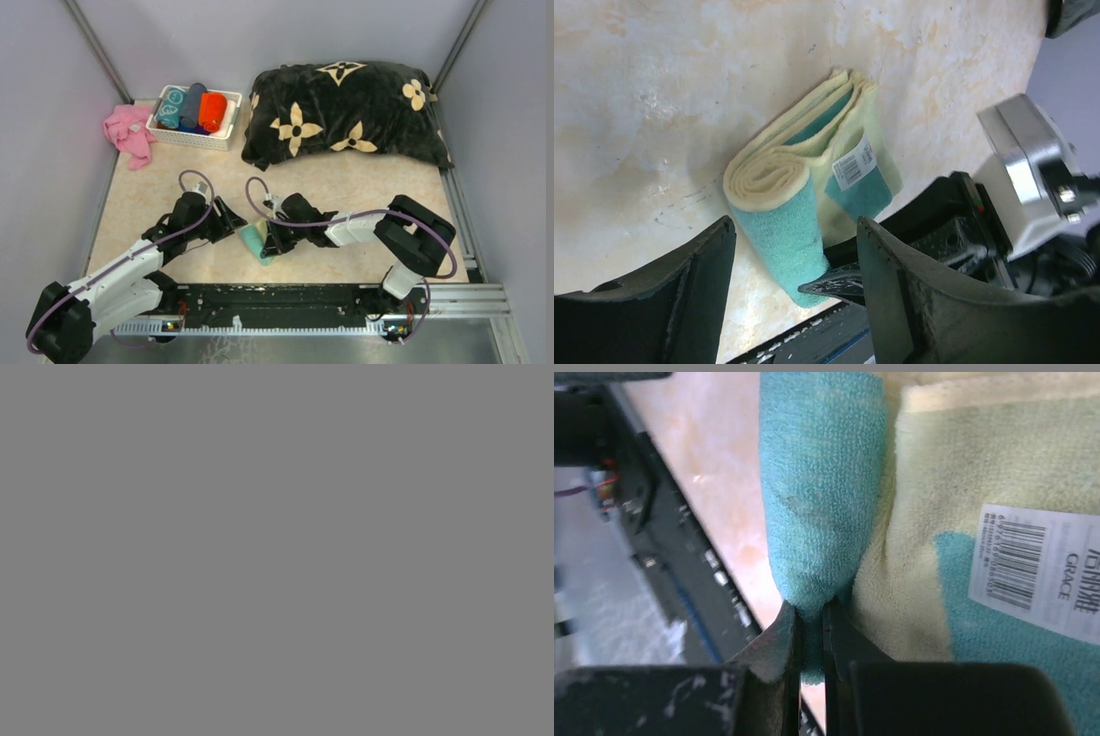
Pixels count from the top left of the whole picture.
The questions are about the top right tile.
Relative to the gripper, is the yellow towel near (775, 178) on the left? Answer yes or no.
yes
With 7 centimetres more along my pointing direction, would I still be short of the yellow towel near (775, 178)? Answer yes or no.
no
